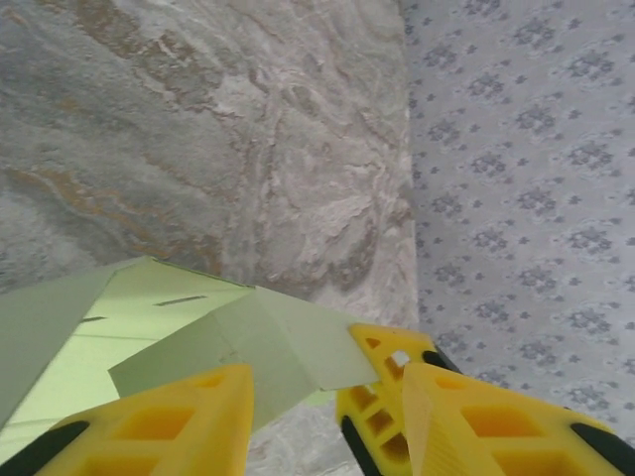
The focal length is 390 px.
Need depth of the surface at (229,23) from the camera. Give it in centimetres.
approx. 28.2 centimetres
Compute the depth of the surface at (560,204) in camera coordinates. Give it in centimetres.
approx. 54.2 centimetres
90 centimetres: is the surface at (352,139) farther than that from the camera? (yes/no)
no
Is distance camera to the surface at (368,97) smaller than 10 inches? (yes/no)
no
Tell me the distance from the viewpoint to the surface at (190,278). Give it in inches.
approx. 3.7 inches
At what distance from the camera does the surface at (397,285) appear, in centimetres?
approx. 54.1 centimetres
